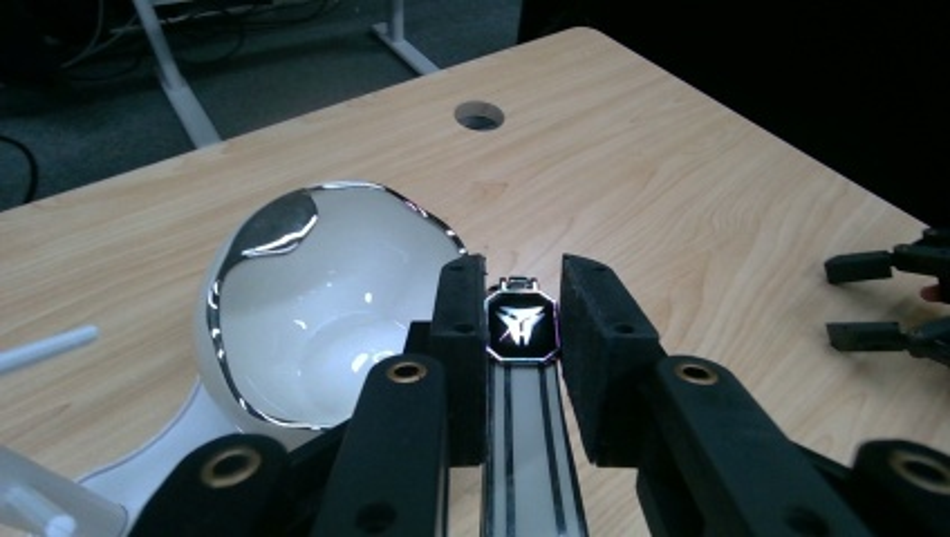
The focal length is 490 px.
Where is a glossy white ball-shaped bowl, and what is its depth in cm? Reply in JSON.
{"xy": [319, 303], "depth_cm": 27.1}
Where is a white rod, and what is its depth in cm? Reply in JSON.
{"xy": [45, 347], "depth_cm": 16.4}
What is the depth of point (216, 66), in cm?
158.3
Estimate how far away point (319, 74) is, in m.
1.61
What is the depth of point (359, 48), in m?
1.75
